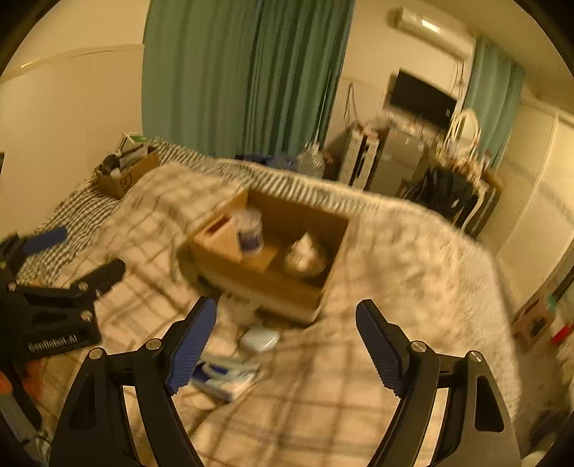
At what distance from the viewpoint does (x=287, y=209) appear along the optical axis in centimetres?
43.4

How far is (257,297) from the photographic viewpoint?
321 millimetres

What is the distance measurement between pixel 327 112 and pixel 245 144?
99.2 cm

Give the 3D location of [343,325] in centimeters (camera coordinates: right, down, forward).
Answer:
(8.7, 13.0, 31.4)

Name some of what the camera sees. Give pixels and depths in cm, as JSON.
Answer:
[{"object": "packet", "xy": [226, 377], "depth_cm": 22.3}, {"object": "box", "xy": [258, 284], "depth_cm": 30.0}, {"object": "small white case", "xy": [260, 338], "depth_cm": 30.9}]

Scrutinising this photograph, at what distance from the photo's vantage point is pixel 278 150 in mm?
2399

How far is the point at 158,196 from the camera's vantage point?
1.372 feet

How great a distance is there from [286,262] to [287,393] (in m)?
0.240

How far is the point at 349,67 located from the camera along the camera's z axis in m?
1.669

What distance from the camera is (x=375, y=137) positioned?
172.1 centimetres

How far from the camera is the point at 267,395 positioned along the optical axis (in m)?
0.201

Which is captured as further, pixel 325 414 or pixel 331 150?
pixel 331 150

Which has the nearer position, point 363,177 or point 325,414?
point 325,414

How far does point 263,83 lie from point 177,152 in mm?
1798

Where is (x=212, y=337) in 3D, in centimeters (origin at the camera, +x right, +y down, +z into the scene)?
(-11.0, 14.3, 29.3)

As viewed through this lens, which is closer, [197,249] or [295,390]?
[295,390]

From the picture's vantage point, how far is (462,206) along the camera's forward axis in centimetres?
114.2

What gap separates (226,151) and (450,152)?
236.7cm
